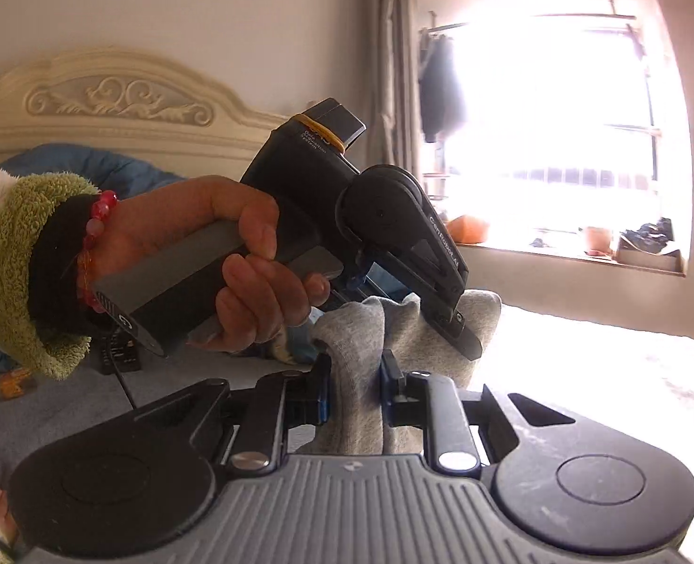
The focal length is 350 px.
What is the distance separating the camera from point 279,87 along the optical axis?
57.96 inches

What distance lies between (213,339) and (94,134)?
1.211m

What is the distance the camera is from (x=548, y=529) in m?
0.037

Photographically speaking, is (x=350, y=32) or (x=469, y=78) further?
(x=469, y=78)

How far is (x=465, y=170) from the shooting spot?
243.9cm

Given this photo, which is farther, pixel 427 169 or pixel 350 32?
pixel 427 169

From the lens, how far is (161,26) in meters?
0.962

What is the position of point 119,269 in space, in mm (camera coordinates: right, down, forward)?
(-113, -6, 149)

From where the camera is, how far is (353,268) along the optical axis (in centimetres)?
20.4

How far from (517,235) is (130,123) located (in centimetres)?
232.5

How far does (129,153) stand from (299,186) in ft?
3.853

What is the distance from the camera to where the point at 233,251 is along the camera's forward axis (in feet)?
0.527

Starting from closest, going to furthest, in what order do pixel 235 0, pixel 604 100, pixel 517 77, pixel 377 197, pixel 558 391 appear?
pixel 377 197, pixel 558 391, pixel 235 0, pixel 604 100, pixel 517 77

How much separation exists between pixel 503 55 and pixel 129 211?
8.774 ft

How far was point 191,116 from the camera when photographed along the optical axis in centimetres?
117.3

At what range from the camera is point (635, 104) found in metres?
1.523

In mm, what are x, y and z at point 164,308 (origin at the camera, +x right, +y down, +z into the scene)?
(-74, 11, 130)

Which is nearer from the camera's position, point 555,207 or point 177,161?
point 177,161

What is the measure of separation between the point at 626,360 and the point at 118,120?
1.622m

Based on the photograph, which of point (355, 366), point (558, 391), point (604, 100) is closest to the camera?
point (355, 366)

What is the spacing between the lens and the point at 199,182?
174 millimetres

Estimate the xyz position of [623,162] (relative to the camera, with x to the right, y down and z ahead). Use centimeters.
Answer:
(179.3, -77.5, 167.5)

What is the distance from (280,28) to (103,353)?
5.351 feet
